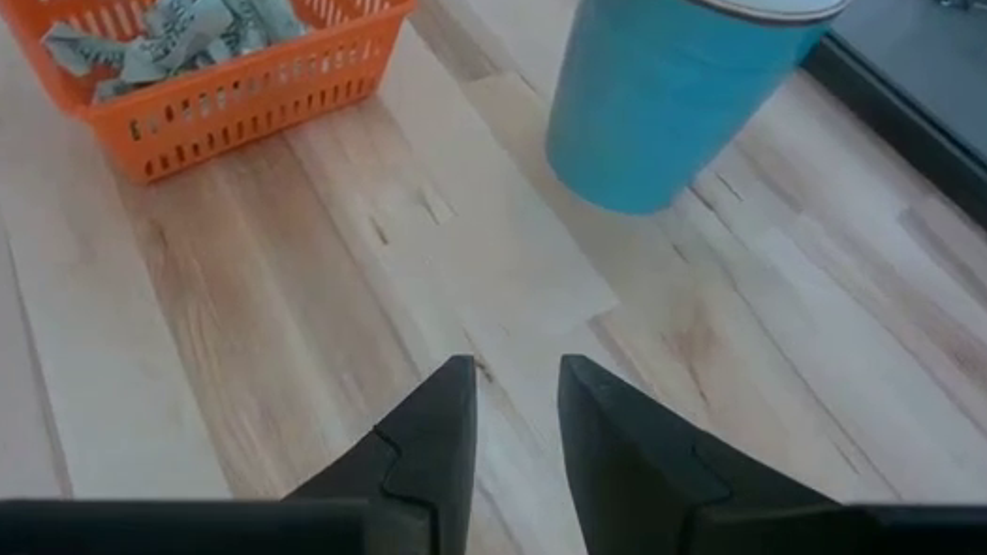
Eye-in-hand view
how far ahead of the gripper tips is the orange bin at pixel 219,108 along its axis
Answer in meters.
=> Estimated 0.162 meters.
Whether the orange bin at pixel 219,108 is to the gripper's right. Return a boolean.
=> false
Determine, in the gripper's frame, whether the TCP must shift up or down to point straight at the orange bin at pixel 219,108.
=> Move up.
